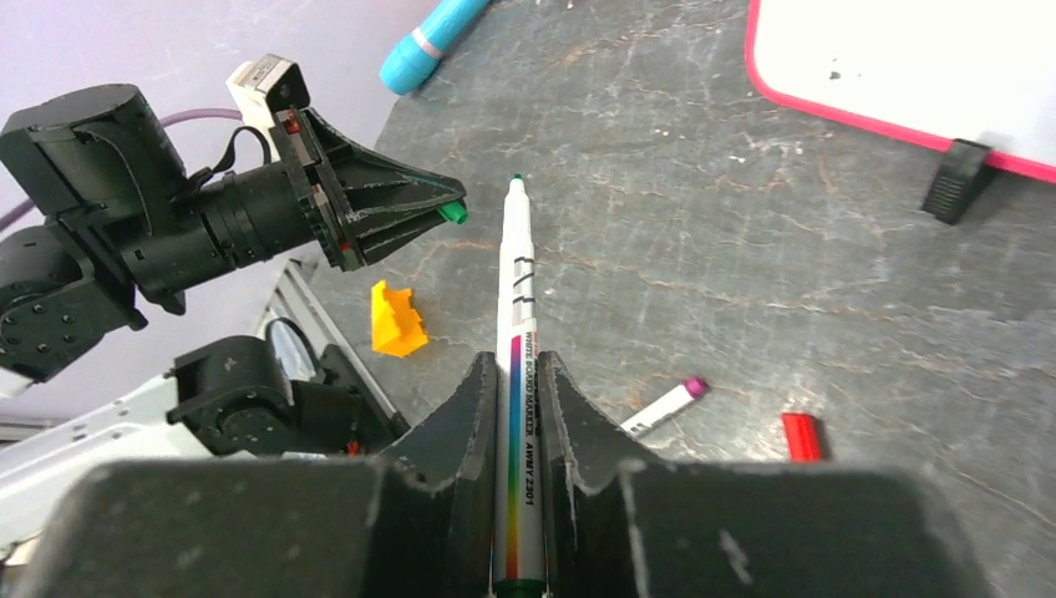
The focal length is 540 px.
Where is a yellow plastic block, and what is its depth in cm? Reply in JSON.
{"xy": [397, 333], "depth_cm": 45.3}
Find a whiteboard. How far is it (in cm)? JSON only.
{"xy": [929, 71], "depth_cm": 21.6}
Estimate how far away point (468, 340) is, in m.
0.433
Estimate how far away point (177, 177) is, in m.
0.319
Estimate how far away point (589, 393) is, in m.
0.340
